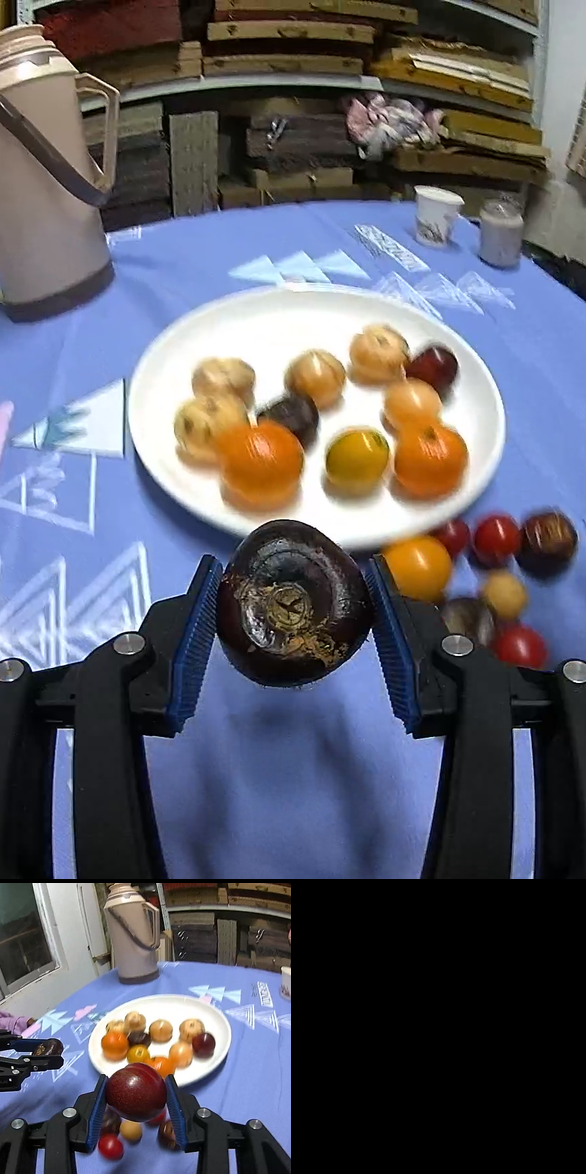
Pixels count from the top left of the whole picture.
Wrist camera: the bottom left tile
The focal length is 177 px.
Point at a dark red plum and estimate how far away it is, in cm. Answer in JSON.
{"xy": [136, 1095], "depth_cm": 9.7}
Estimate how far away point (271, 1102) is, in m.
0.18
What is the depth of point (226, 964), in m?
1.25
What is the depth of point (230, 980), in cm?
51.0
